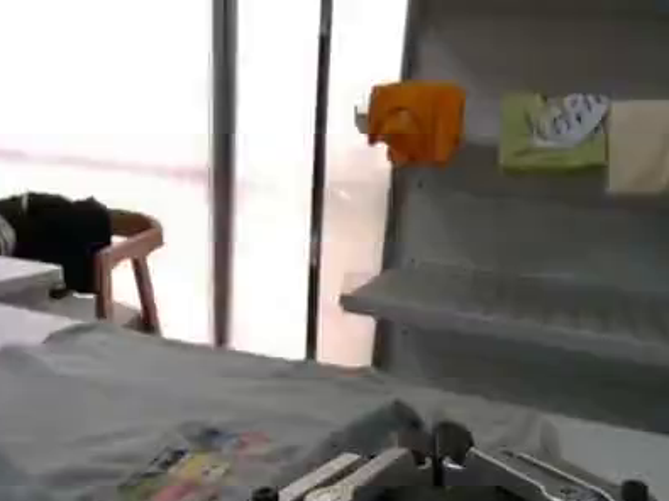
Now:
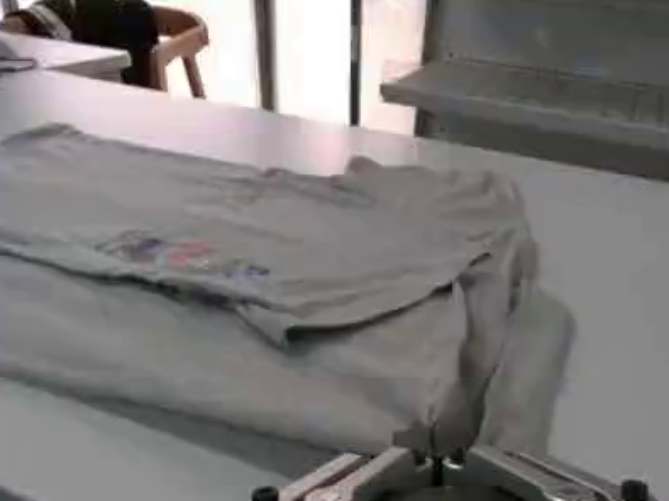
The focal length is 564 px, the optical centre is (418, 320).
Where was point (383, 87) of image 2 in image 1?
[343, 297]
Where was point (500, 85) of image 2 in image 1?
[464, 293]
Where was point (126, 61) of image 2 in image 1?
[57, 275]
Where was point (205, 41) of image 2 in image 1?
[160, 243]
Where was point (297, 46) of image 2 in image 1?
[254, 247]
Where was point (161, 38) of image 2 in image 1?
[115, 239]
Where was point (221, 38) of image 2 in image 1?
[177, 238]
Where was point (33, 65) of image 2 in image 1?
out of view
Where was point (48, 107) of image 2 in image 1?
out of view
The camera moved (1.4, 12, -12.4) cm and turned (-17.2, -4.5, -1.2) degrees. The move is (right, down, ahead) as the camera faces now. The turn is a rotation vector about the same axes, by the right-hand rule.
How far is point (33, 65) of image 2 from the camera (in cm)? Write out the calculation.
In image 1: out of view, so can't triangulate
Estimated depth ≈ 88.9 cm
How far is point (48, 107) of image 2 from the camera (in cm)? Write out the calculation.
In image 1: out of view, so can't triangulate
Estimated depth ≈ 71.0 cm
